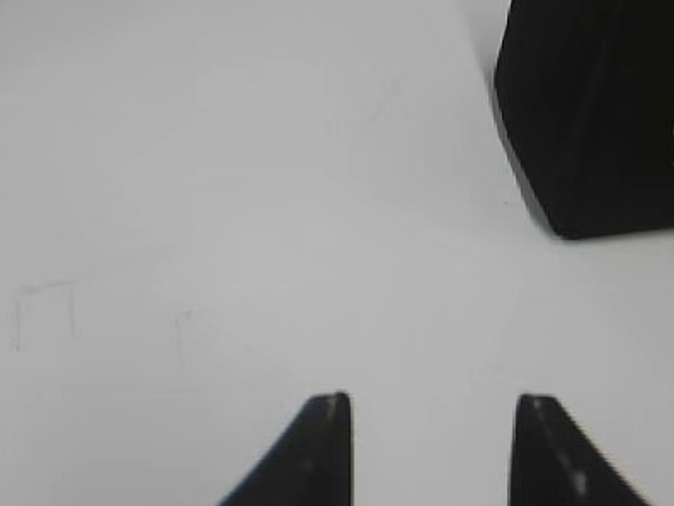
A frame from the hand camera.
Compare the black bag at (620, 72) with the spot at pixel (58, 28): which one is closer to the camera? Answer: the black bag at (620, 72)
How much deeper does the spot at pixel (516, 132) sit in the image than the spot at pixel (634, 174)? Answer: approx. 0.068m
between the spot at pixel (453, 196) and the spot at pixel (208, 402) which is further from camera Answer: the spot at pixel (453, 196)
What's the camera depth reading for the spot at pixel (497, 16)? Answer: approx. 0.556m
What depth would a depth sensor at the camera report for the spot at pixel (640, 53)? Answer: approx. 0.345m
